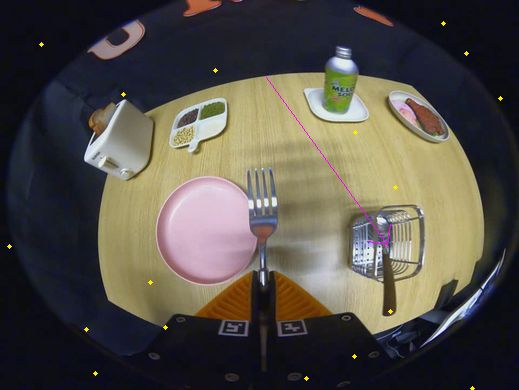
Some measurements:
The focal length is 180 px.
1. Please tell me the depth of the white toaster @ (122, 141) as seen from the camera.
About 29.9 cm
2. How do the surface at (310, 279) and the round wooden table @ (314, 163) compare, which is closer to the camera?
The surface at (310, 279)
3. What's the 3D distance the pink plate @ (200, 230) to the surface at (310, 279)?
About 21.0 cm
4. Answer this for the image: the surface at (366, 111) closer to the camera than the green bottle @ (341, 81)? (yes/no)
No
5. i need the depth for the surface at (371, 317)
About 18.3 cm
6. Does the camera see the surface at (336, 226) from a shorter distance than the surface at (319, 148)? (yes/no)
Yes
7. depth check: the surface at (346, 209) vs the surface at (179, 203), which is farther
The surface at (179, 203)
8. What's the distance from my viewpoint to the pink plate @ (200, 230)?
About 30.1 cm
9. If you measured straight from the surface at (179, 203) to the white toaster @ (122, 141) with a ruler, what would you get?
About 23.2 cm
